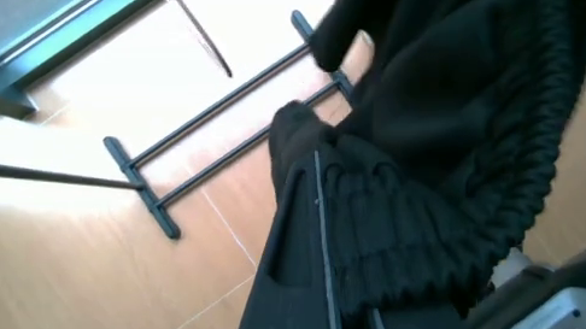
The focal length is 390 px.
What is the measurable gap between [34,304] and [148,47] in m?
0.916

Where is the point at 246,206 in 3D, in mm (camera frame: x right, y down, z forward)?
(-154, 139, 1295)

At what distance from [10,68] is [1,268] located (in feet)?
2.110

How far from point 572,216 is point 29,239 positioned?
178.8 centimetres

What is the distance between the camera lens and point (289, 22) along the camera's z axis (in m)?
1.337

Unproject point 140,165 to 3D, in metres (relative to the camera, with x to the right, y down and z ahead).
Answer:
(-0.501, 0.005, 1.300)

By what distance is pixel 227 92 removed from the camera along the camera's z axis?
1.320 m

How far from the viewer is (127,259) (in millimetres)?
1275

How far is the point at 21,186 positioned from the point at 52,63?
1.361 feet

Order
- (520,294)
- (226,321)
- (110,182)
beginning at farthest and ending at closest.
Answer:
(226,321)
(110,182)
(520,294)

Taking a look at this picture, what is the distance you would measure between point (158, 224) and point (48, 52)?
0.643 meters

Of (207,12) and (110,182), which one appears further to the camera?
(207,12)

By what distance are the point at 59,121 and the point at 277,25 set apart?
2.580 ft

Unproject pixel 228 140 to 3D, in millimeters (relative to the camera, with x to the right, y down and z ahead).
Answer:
(-214, -78, 1310)

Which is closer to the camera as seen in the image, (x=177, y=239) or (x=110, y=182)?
(x=110, y=182)

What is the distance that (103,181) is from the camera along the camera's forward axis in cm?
102.7

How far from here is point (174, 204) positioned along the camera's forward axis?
4.240 feet

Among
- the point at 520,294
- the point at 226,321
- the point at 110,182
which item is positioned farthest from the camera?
the point at 226,321

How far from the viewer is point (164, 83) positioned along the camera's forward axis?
132.4 centimetres

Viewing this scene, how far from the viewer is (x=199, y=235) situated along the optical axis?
4.211ft

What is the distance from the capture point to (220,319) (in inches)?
49.52

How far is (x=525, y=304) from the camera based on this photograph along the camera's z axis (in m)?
0.409

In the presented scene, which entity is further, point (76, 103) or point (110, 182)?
point (76, 103)
